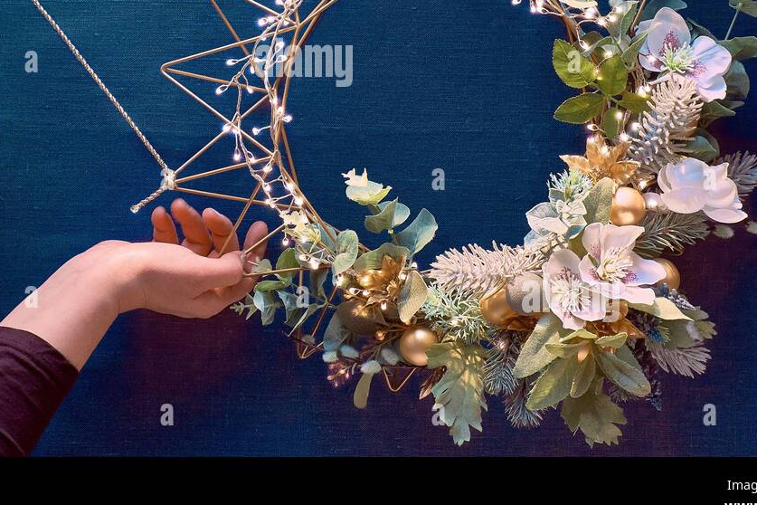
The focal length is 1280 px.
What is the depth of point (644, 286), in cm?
82.3
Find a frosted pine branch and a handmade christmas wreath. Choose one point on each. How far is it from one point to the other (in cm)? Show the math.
Frosted pine branch: pixel (481, 267), depth ≈ 84.9 cm
Handmade christmas wreath: pixel (586, 220), depth ≈ 82.4 cm
Difference across the image ≈ 7.2 cm
Depth difference = 84.9 − 82.4 = 2.5 cm
Straight-line distance = √(difference across the image² + depth difference²) = √(7.2² + 2.5²) = 7.6 cm
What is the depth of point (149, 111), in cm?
94.4
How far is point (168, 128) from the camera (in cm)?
94.5
